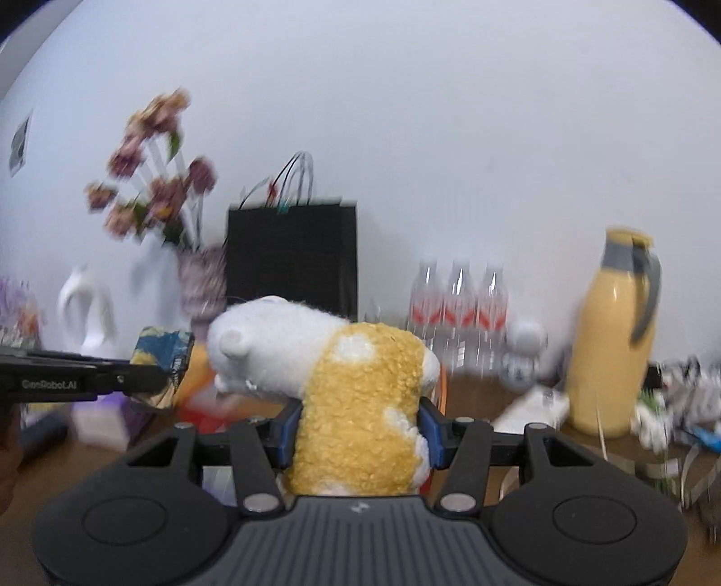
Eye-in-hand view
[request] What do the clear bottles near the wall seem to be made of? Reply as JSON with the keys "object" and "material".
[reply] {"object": "clear bottles", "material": "plastic"}
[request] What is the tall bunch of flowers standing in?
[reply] The flowers are standing in a vase.
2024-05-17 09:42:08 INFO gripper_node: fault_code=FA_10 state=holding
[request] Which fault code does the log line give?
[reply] The fault code is FA_10.
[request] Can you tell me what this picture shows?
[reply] A black gripper holds a fluffy white and yellow plush item in front of a cluttered brown table with flowers in a vase, a black bag, clear bottles and a yellow jug against a pale wall.
[request] Between the point @ (356, 406) and the spot at pixel (361, 315), how far is it? [millimetres]
[reply] 594 mm.
